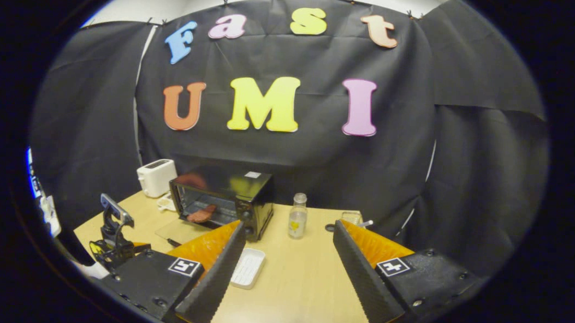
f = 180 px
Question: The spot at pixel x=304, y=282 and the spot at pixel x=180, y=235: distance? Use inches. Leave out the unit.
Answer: 18.1

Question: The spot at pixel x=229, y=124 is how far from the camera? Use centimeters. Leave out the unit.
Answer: 85.1

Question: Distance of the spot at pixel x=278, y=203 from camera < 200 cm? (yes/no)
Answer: yes

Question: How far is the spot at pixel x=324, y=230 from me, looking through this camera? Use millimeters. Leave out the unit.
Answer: 607

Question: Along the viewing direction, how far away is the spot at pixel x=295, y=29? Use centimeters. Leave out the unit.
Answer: 67.0

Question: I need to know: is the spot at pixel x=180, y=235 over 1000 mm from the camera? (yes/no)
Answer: no

